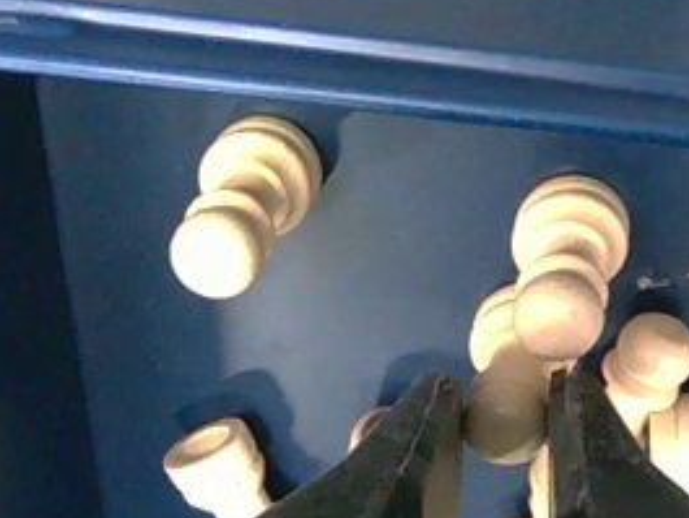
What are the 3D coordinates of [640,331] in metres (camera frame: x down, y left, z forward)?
(0.010, -0.041, 0.152)

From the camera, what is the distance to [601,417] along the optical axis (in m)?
0.121

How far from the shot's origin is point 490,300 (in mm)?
163

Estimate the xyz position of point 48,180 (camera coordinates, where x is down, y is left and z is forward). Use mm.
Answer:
(-11, 41, 172)

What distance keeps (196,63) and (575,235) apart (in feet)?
0.214

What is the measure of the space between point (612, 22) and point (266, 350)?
0.308ft

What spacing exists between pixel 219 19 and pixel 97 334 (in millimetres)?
96

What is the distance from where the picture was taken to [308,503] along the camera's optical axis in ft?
0.329

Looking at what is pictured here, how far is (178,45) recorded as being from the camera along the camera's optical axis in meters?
0.097

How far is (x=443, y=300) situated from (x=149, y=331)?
4.7 cm

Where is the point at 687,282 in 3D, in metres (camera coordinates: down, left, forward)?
(0.003, -0.049, 0.156)

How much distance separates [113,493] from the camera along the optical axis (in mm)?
203

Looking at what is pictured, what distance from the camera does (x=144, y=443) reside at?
195 mm

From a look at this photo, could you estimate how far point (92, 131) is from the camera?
166 mm

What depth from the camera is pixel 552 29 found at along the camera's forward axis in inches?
3.87

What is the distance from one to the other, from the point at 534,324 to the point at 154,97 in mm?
63

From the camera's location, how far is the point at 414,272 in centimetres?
16.6
